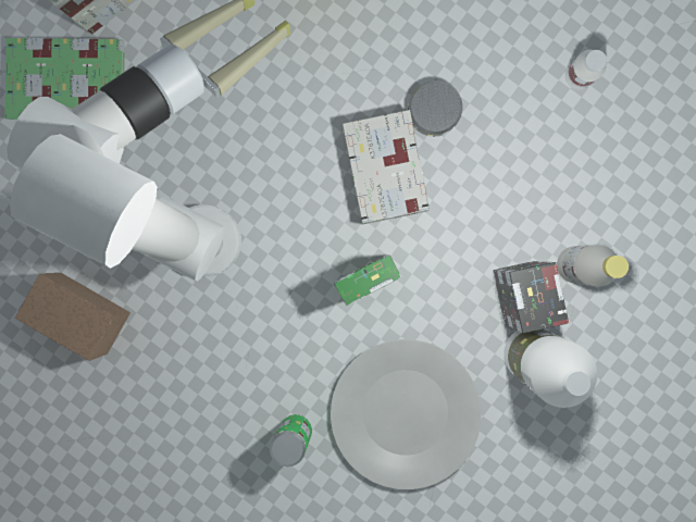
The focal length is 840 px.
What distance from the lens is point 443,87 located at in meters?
1.310

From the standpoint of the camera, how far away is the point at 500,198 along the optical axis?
1343mm

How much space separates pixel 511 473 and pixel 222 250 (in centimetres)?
58.6

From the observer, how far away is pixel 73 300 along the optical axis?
127.8 cm

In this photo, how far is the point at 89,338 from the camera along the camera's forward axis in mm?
1277

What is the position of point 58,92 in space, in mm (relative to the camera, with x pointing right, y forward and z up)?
(-469, 1353, 272)

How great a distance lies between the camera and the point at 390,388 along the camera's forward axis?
4.420ft

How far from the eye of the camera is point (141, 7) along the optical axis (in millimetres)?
1360

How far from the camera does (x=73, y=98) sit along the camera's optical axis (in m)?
1.353

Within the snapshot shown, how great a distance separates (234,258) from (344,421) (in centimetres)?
31.4

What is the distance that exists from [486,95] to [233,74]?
50.6cm

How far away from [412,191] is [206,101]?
1.215 feet

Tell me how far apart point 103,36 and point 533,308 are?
80.9cm

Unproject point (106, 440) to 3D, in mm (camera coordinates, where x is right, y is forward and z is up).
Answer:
(-395, 1367, -294)

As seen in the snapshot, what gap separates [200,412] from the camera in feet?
4.468

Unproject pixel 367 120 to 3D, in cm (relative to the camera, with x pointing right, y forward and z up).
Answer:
(2.9, 128.8, 21.7)

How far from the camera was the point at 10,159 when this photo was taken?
36.64 inches
